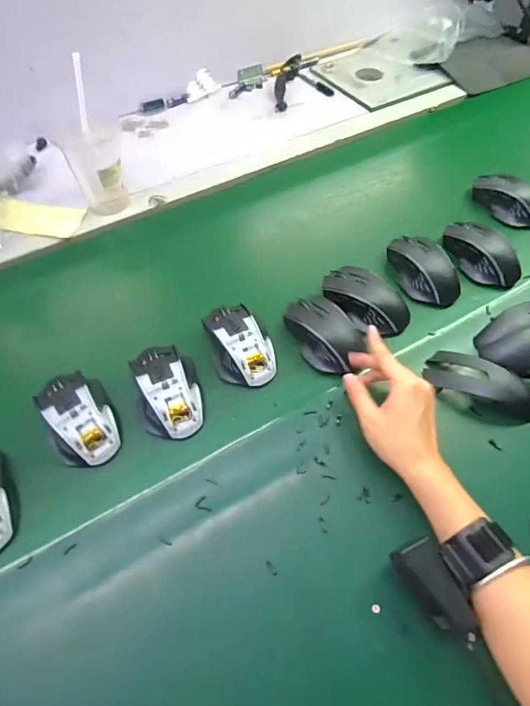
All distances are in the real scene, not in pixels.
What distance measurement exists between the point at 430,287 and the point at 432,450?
9.50 inches

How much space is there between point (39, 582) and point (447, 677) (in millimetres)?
366

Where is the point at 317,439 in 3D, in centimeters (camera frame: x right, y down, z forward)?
(5.5, 9.3, 46.8)

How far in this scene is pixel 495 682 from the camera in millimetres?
358

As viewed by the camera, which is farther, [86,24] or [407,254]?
[86,24]

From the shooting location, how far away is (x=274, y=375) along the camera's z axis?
1.666ft

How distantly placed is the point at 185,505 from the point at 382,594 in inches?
7.65

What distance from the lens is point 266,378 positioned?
1.663 feet

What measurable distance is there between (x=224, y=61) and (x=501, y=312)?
27.80 inches

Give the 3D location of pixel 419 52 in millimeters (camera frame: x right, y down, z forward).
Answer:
(330, -645, 938)

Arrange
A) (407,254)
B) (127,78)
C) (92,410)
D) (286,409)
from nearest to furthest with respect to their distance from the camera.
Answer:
1. (92,410)
2. (286,409)
3. (407,254)
4. (127,78)

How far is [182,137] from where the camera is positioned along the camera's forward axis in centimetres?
79.6

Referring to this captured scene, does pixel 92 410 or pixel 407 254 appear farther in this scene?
pixel 407 254

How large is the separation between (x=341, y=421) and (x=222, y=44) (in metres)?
0.777

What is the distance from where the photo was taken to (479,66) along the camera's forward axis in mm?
892

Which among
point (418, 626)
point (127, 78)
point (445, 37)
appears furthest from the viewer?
point (445, 37)

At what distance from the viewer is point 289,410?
0.493 metres

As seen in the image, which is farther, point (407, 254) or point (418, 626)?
point (407, 254)

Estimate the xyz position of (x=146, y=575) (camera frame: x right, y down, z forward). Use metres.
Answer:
(-0.114, 0.213, 0.411)

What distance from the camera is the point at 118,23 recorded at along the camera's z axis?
0.713 metres

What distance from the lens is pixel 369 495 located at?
0.434 m

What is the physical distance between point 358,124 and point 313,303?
0.471 meters

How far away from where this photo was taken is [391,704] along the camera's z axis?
355mm
